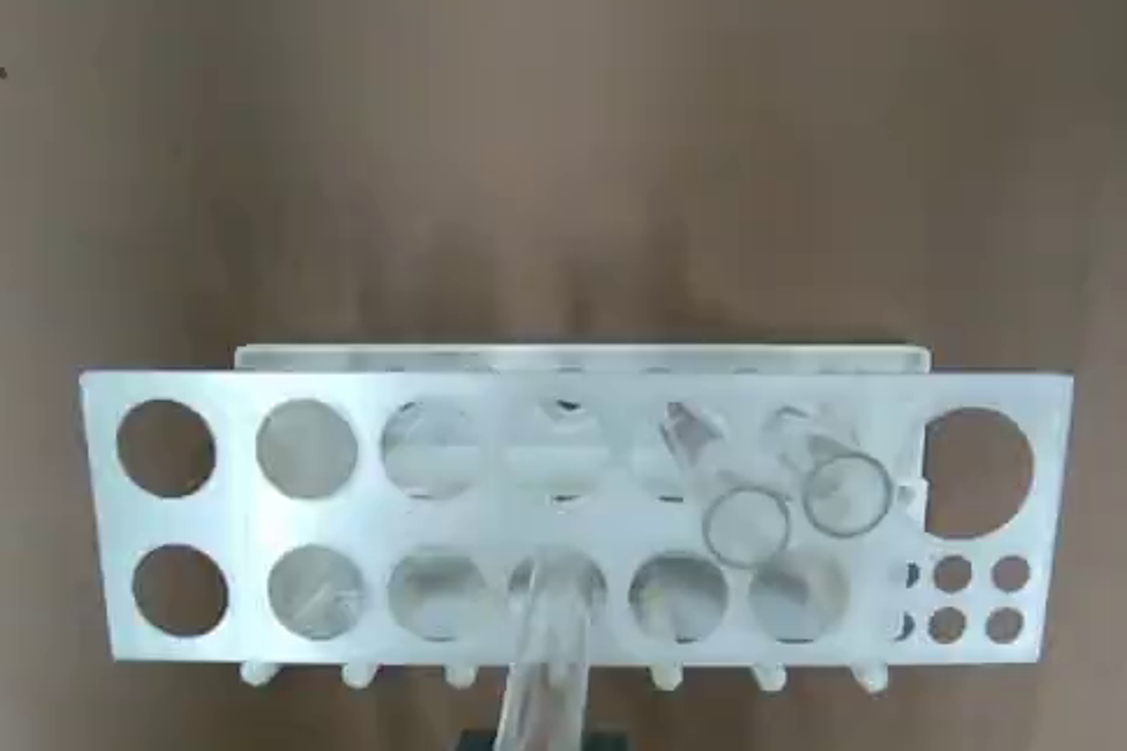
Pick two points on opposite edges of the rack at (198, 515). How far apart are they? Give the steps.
True span: about 22.1 cm
Edges: (96, 518), (1058, 518)
Span in the image = 1058 - 96 = 962 px
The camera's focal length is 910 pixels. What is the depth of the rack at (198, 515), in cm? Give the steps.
Depth = focal length * true span / span in the image = 910 * 22.1 / 962 = 20.9 cm
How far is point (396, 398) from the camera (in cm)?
19.9
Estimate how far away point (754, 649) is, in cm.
21.3
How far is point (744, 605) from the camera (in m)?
0.211
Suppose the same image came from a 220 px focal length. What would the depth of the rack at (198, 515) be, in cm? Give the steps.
Depth = focal length * true span / span in the image = 220 * 22.1 / 962 = 5.1 cm
